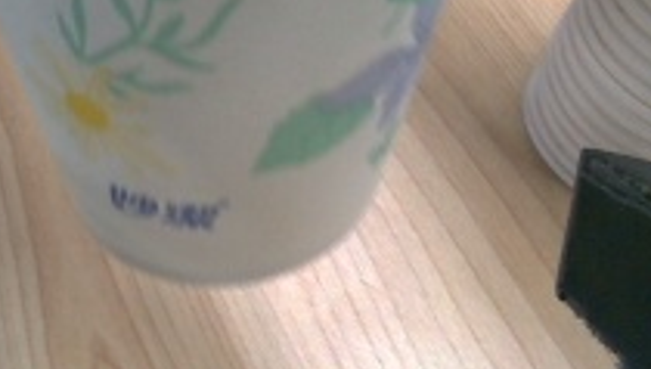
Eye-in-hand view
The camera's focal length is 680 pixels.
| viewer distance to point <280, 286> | 18.5 cm |
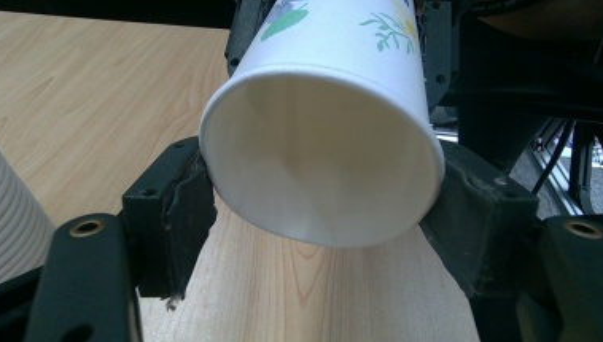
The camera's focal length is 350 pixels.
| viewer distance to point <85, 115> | 31.3 cm |
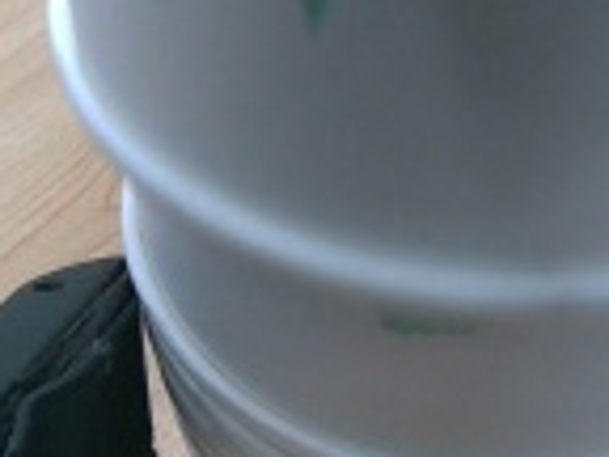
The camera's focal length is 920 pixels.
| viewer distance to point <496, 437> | 6.5 cm |
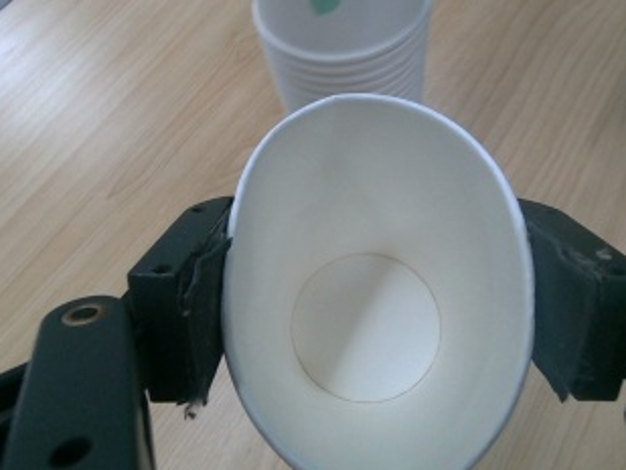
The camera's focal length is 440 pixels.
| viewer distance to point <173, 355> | 7.4 cm |
